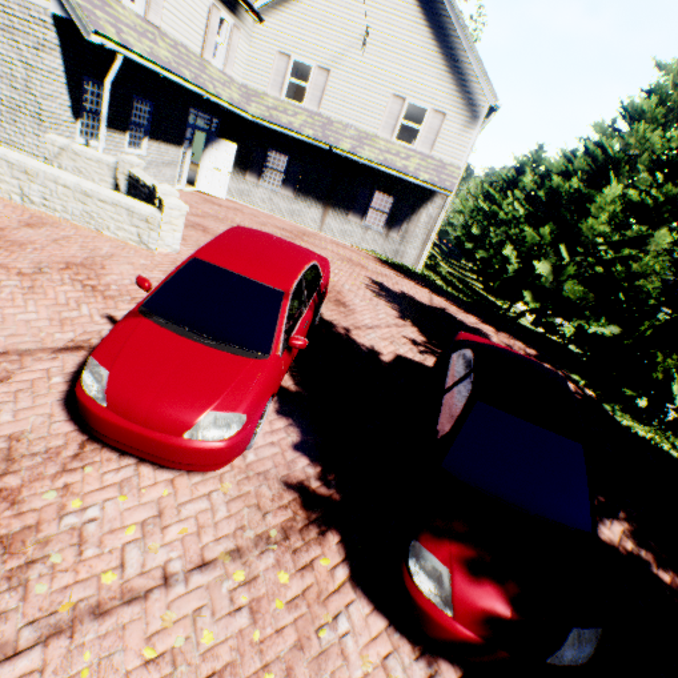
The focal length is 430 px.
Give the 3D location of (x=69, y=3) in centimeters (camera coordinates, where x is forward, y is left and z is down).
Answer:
(952, 573, -709)

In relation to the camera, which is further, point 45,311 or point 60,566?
point 45,311

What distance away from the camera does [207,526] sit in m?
4.06

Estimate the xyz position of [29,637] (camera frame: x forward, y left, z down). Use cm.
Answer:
(291, 225, 217)

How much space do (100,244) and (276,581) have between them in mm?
6837

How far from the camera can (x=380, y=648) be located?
3596mm

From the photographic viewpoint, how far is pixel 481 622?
333cm

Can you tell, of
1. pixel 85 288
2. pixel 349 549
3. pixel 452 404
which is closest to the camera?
pixel 349 549

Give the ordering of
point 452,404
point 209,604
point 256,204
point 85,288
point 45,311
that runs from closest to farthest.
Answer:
point 209,604 < point 452,404 < point 45,311 < point 85,288 < point 256,204

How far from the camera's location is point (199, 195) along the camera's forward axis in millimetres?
18209

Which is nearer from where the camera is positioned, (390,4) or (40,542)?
(40,542)

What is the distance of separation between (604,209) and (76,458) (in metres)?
21.0

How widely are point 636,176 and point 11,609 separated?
24.2 metres

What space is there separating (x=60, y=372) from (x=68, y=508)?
6.50ft

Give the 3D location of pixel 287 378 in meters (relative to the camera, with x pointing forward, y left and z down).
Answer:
(6.43, 0.80, 0.62)

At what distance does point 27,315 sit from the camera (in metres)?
5.67

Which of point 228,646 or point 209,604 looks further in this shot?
point 209,604

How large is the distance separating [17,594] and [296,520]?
2413 mm

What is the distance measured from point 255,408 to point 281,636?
6.96 ft

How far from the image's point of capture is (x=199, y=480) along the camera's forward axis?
14.7 ft

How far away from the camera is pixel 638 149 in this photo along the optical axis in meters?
18.2

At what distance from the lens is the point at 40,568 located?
3.32 meters

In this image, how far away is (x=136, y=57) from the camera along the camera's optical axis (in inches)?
419
